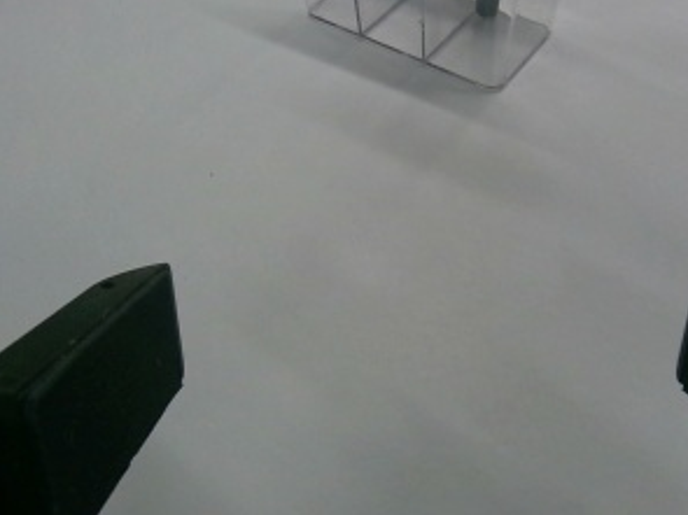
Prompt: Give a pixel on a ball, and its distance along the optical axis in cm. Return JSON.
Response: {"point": null, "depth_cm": null}

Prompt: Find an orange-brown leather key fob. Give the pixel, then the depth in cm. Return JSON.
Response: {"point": null, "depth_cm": null}

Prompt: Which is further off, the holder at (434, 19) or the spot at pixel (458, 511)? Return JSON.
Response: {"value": "holder at (434, 19)"}

